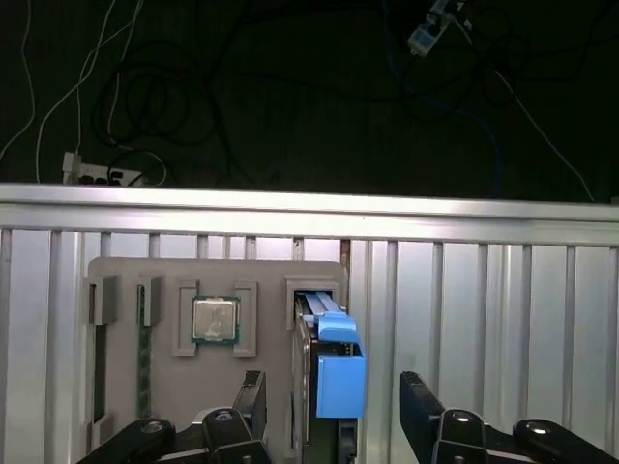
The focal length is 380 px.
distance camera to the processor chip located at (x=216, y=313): 296 millimeters
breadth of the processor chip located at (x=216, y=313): 34 millimeters
